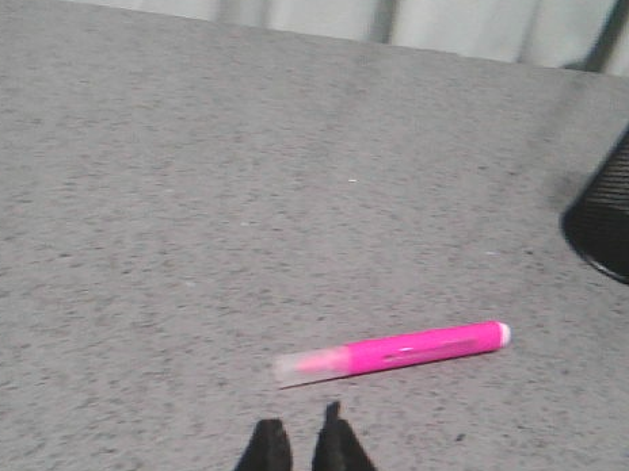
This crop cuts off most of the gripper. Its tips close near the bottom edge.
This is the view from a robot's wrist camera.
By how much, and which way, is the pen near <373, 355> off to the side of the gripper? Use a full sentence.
To line the gripper up with the pen near <373, 355>, it needs to move 3.6 cm right.

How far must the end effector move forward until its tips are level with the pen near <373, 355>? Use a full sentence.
The remaining forward travel before the fingers are even with the pen near <373, 355> is 19.0 cm.

